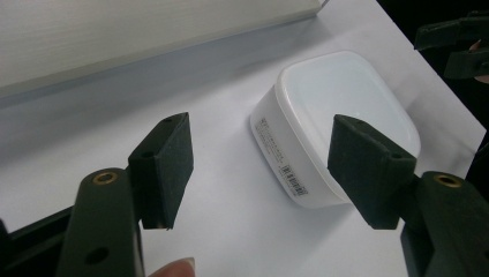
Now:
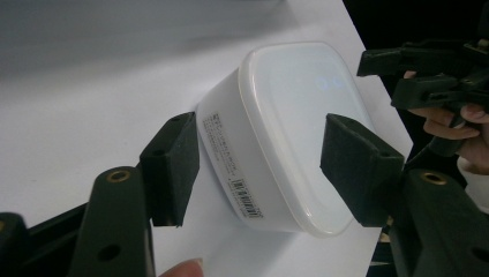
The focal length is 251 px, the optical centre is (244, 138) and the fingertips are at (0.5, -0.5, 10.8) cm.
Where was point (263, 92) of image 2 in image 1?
[294, 98]
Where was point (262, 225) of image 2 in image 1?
[310, 201]
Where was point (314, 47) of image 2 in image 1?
[339, 56]
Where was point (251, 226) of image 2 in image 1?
[302, 203]
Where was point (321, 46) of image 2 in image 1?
[346, 54]
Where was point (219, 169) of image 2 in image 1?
[271, 159]
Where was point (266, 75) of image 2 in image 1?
[296, 85]
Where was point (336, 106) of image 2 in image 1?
[366, 105]
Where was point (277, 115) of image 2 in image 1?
[307, 113]
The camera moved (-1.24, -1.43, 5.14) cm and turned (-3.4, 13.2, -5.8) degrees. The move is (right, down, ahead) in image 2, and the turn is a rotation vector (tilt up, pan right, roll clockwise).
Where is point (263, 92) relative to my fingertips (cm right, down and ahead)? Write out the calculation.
Match in image 1: (294, 98)
Lens distortion: small
Corrected for the turn = (294, 98) rotated by (3.4, -13.2, 5.8) degrees = (240, 86)
Shift in x = 240 - 263 = -23 px
Pixels from centre = 240 - 244 = -4 px
Depth = (focal length * move right - pixels from centre * move ahead) / shift = (251 * (-1.24) - (-4) * 5.14) / (-23) = (-311.24 - (-20.56)) / (-23) = -290.68 / (-23) = 12.6 cm
Right of the camera = (x - centre x) * depth / focal length = (263 - 244) * 12.6 / 251 = 1.0 cm
Down from the camera = (y - centre y) * depth / focal length = (92 - 138) * 12.6 / 251 = -2.3 cm
Offset = (right, down, depth) - fingertips = (1.0, -2.3, 12.6) - (0.5, -0.5, 10.8) = (0.5, -1.8, 1.8) cm
Between the fingers? no
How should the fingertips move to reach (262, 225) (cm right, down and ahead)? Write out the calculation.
Match in image 1: (310, 201)
Lens distortion: small
Corrected for the turn = (310, 201) rotated by (3.4, -13.2, 5.8) degrees = (245, 187)
Shift in y = 187 - 225 = -38 px
Pixels from centre = 187 - 138 = 49 px
Depth = (focal length * move down - pixels from centre * move ahead) / shift = (251 * (-1.43) - 49 * 5.14) / (-38) = (-358.93 - 251.86) / (-38) = -610.79 / (-38) = 16.1 cm
Right of the camera = (x - centre x) * depth / focal length = (262 - 244) * 16.1 / 251 = 1.2 cm
Down from the camera = (y - centre y) * depth / focal length = (225 - 138) * 16.1 / 251 = 5.6 cm
Offset = (right, down, depth) - fingertips = (1.2, 5.6, 16.1) - (0.5, -0.5, 10.8) = (0.7, 6.1, 5.3) cm
Between the fingers? no
